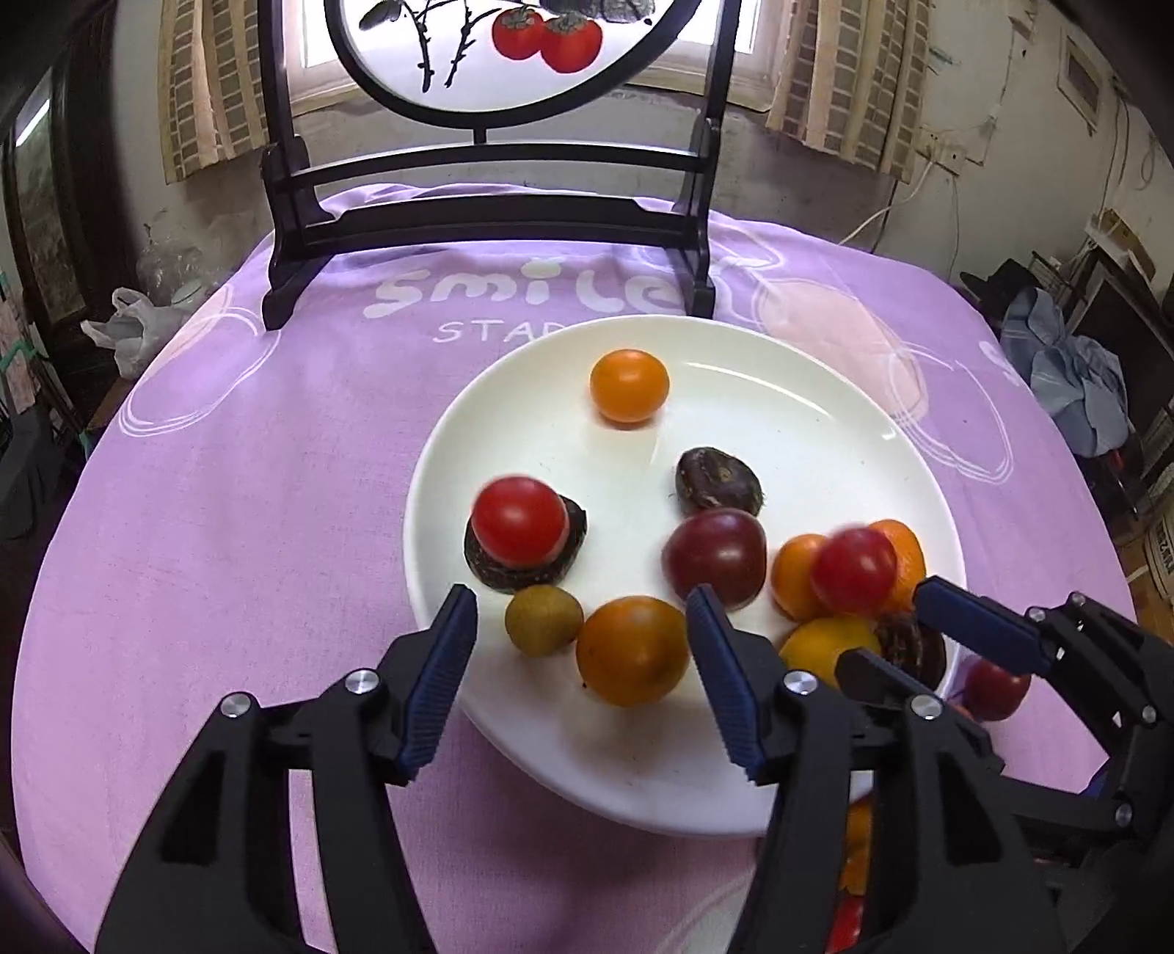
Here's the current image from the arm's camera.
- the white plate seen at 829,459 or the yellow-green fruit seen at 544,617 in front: the yellow-green fruit
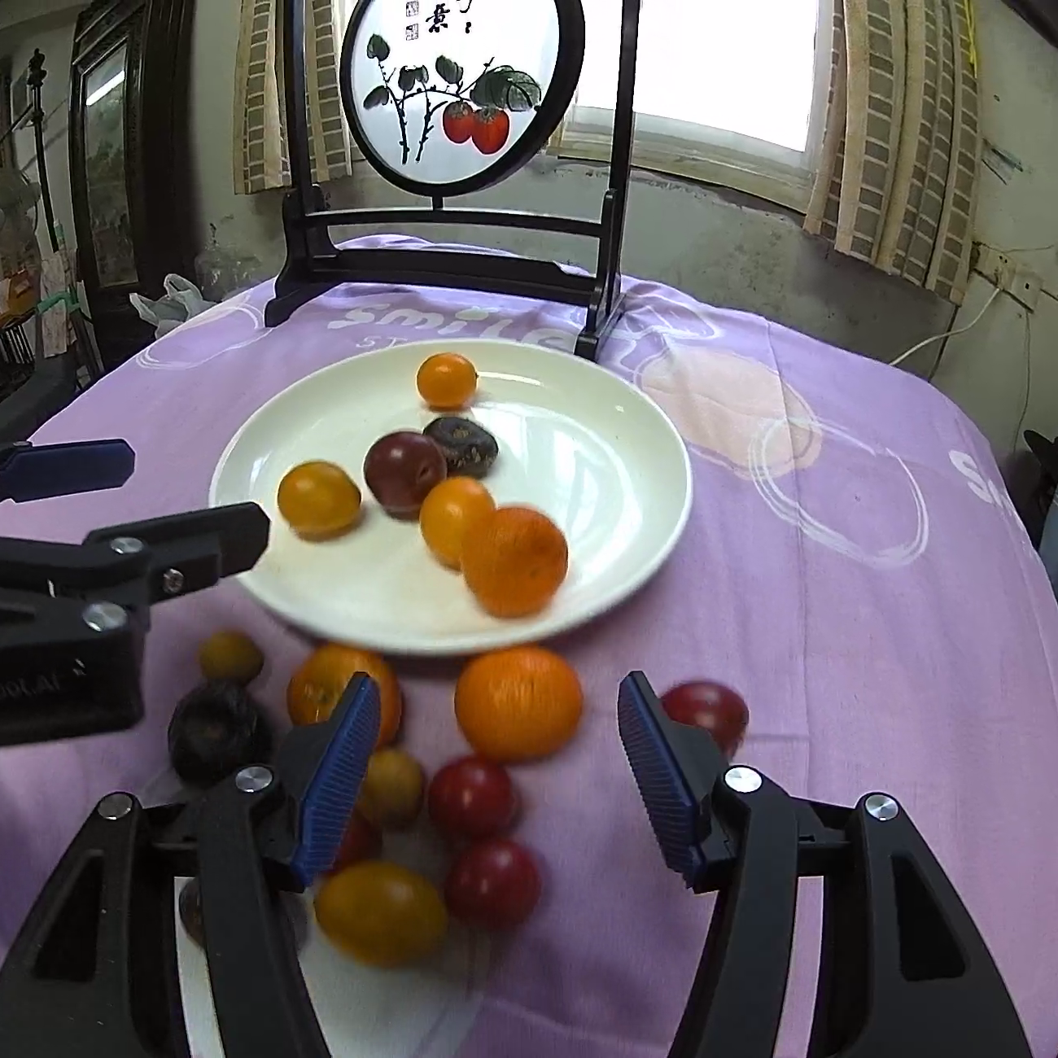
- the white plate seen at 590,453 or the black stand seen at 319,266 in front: the white plate
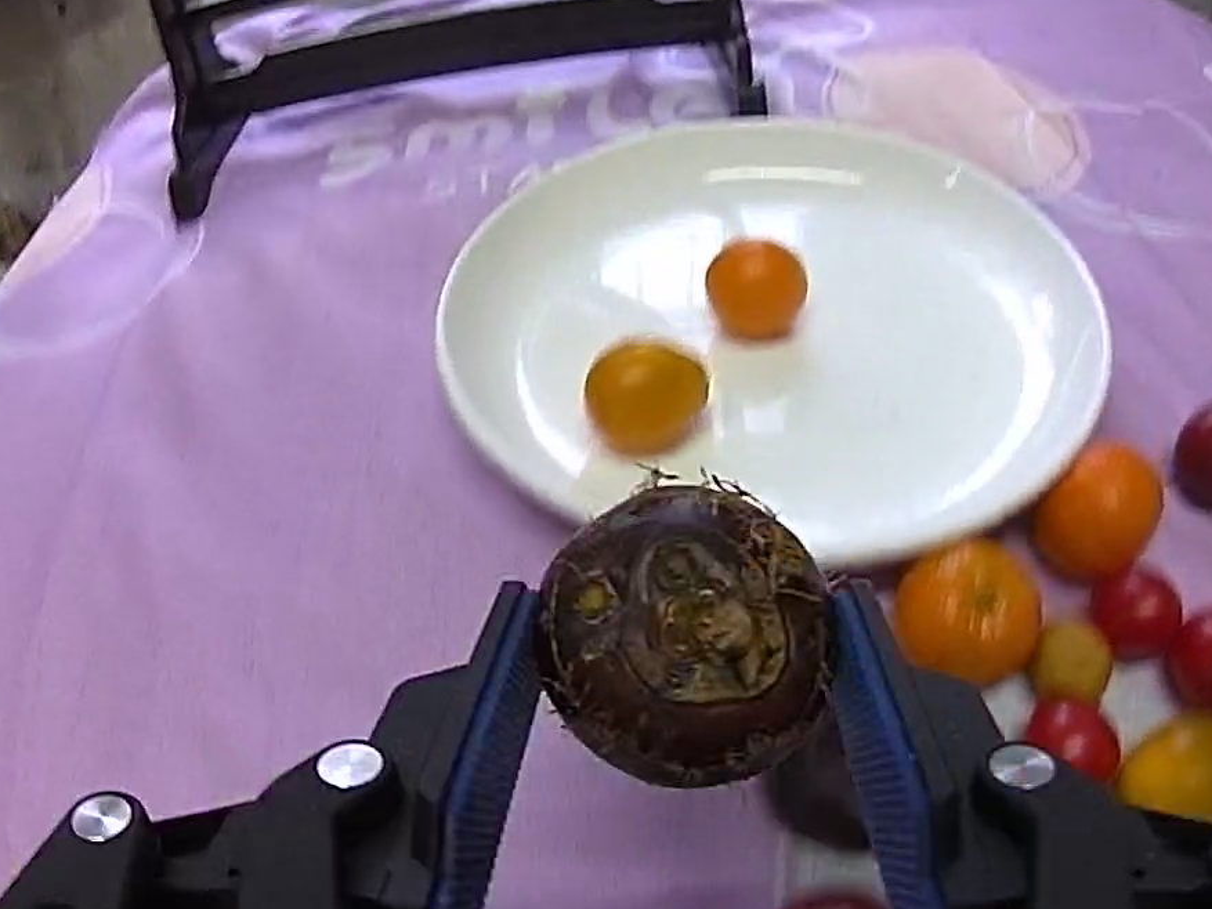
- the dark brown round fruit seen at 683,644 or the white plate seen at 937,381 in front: the dark brown round fruit
